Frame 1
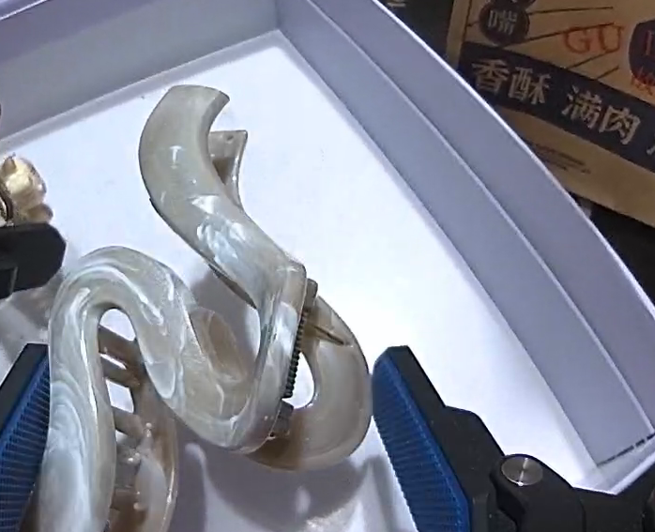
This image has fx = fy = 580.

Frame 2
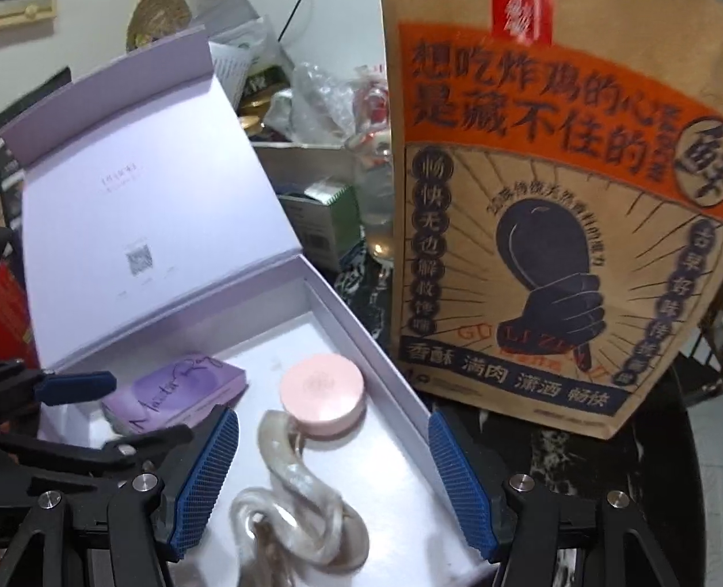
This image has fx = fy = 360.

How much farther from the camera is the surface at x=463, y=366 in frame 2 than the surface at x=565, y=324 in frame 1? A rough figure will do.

4cm

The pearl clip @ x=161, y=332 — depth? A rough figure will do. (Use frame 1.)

10cm

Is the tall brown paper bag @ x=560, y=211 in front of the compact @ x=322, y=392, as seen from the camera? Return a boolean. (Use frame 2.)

true

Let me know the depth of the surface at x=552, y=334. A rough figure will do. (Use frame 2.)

15cm

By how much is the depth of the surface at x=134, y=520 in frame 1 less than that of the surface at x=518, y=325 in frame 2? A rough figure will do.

5cm

